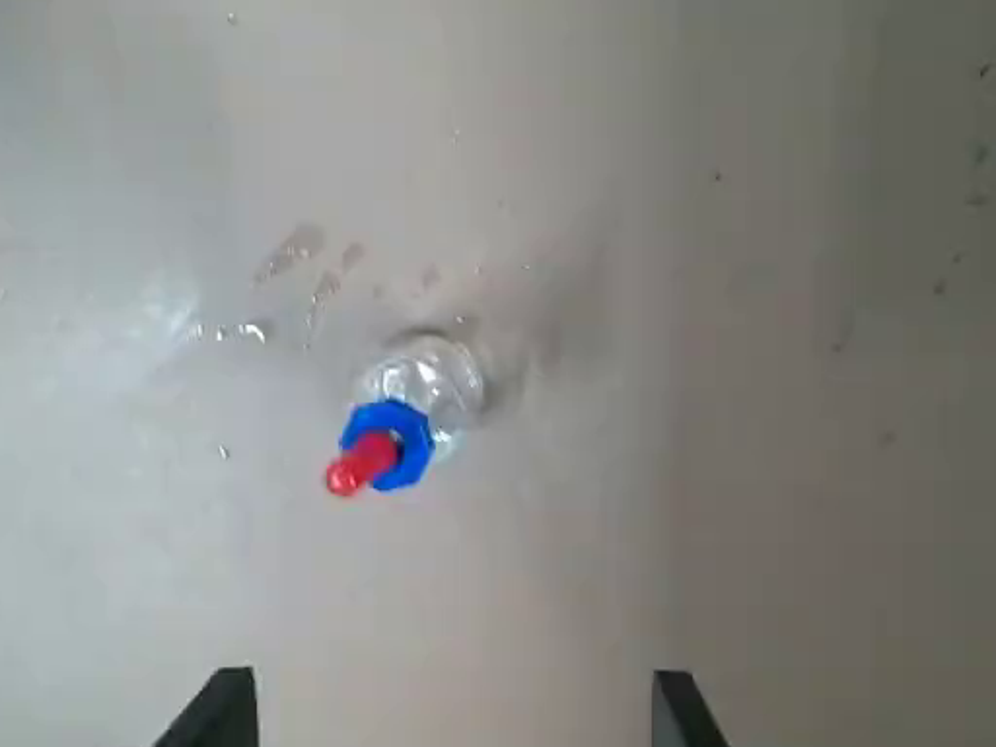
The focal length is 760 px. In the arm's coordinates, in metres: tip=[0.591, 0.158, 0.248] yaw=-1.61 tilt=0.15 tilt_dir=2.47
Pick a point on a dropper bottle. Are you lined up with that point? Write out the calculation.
Dropper bottle: pixel (397, 421)
Going straight down, the gripper lands at: (525, 418)
Gap right in the image ≈ -0.042 m
Gap up in the image ≈ 0.023 m
Image right, in the arm's axes = (cos(yaw), sin(yaw)) = (cos(-1.61), sin(-1.61)) = (-0.039, -0.999)
Image up, in the arm's axes = (-sin(yaw), cos(yaw)) = (0.999, -0.039)
Move = gap right × image right + gap up × image up = -0.042 × (-0.039, -0.999) + 0.023 × (0.999, -0.039) = (0.025, 0.041) m
New position = tip + move = (0.591, 0.158) + (0.025, 0.041) = (0.616, 0.199) m
Distance to move = √(0.025² + 0.041²) = 0.048 m
Lined up (within 0.02 m)? 0.048 ≥ 0.02, so no
